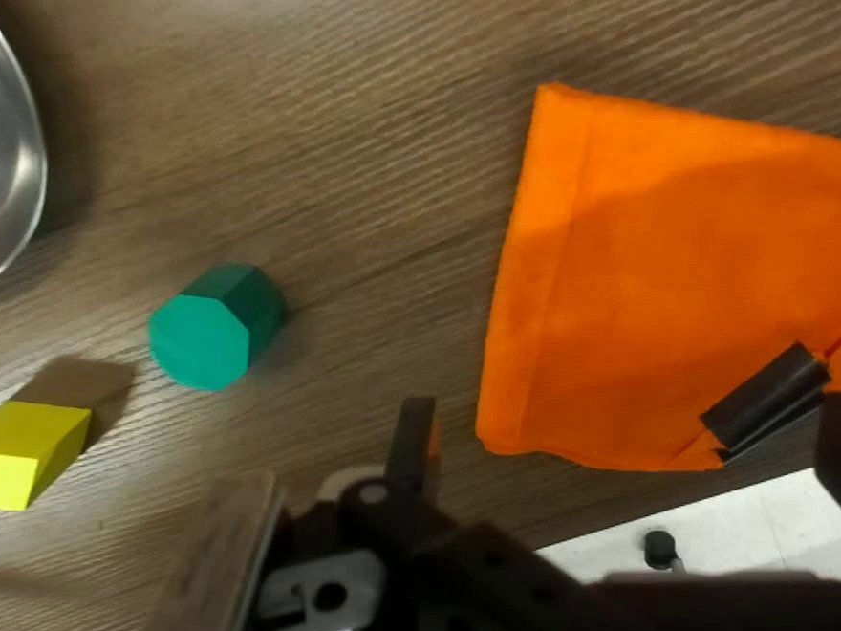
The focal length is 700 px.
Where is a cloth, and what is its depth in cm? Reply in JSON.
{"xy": [687, 288], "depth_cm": 29.5}
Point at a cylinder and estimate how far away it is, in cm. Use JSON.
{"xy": [210, 336], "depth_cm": 26.2}
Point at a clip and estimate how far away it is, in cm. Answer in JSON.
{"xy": [768, 397], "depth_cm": 30.9}
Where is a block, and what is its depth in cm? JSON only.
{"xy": [10, 455], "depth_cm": 28.2}
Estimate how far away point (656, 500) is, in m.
0.347
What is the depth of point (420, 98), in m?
0.270
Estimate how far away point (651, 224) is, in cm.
28.1
